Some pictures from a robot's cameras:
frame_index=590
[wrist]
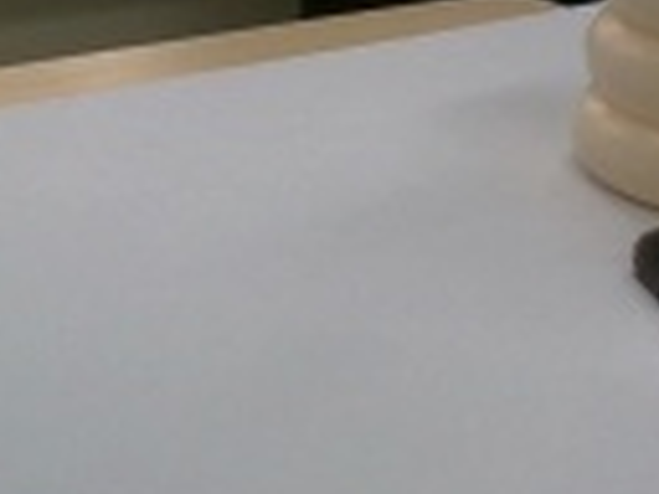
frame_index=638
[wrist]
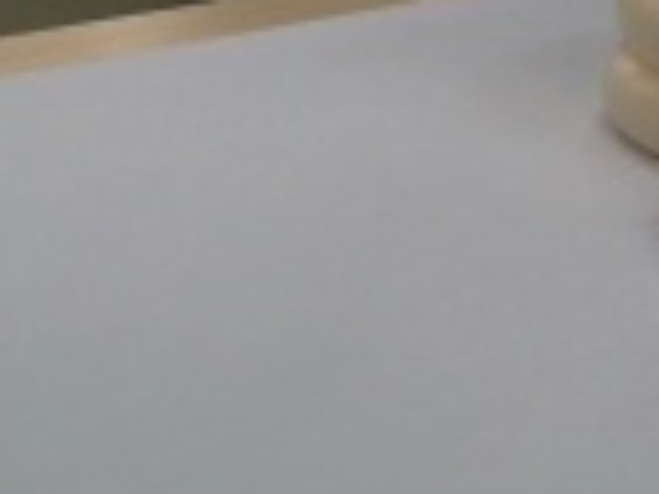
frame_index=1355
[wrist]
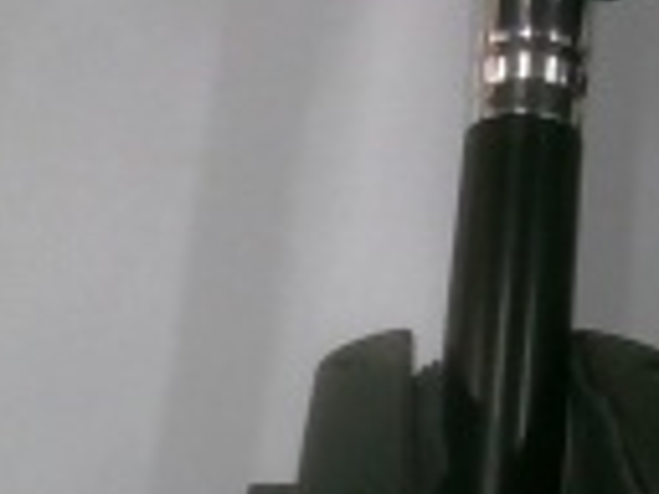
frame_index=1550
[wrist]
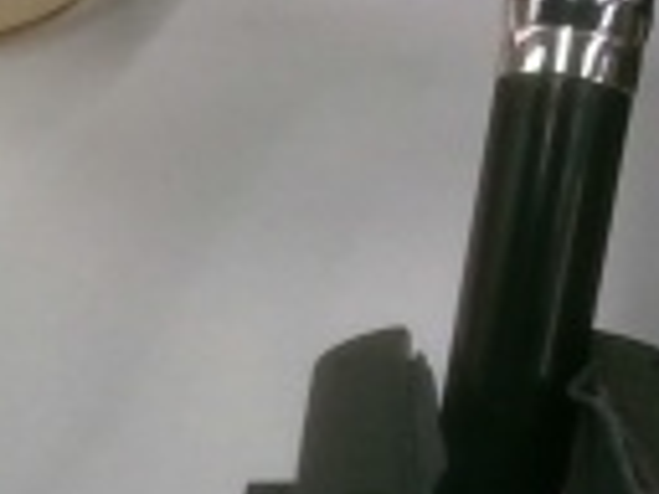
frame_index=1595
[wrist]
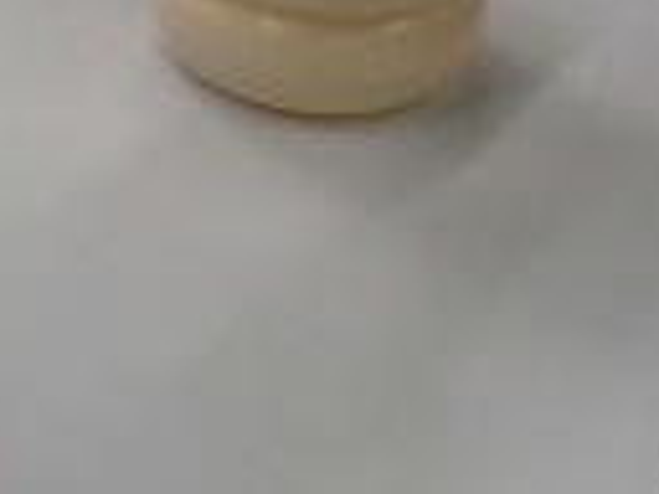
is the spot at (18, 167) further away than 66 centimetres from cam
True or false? False.
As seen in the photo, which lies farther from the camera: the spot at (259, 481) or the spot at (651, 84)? The spot at (651, 84).
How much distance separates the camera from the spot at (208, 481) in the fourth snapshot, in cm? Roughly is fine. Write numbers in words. Twenty centimetres.
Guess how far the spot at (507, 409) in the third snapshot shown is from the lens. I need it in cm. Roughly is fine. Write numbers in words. Nine centimetres.
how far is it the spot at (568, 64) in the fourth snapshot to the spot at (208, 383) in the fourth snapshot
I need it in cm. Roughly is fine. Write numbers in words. Fourteen centimetres.
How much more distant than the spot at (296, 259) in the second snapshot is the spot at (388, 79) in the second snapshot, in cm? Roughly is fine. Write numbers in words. Fourteen centimetres.
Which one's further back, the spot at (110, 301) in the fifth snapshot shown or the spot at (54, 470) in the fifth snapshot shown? The spot at (110, 301) in the fifth snapshot shown.
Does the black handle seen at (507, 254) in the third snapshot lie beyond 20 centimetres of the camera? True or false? False.
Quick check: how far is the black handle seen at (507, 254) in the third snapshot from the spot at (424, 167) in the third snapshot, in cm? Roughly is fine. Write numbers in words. Nine centimetres.
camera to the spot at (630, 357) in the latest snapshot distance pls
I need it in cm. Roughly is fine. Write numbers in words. Twenty-seven centimetres.
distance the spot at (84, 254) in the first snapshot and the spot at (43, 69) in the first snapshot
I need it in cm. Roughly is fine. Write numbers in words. Twenty-five centimetres.
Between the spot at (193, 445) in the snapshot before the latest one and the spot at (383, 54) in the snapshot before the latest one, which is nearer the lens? The spot at (193, 445) in the snapshot before the latest one.
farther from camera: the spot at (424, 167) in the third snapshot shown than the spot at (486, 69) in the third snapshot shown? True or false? True.
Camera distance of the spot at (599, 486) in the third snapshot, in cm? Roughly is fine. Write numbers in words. Eight centimetres.
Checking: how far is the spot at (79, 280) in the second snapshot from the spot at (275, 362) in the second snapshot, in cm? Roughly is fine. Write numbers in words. Seven centimetres.
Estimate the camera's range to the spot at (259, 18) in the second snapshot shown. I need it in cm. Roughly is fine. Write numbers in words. Sixty-two centimetres.
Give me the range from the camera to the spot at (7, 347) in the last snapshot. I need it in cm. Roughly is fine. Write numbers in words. Twenty-five centimetres.
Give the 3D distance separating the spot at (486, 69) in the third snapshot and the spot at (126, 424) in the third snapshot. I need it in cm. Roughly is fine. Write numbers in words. Nine centimetres.
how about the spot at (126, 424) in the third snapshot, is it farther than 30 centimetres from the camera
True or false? False.
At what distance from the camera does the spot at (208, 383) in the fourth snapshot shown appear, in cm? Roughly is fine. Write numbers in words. Twenty-two centimetres.
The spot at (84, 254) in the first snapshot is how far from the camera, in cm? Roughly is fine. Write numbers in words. Thirty-seven centimetres.
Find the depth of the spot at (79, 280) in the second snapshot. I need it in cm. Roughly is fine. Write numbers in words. Thirty-three centimetres.
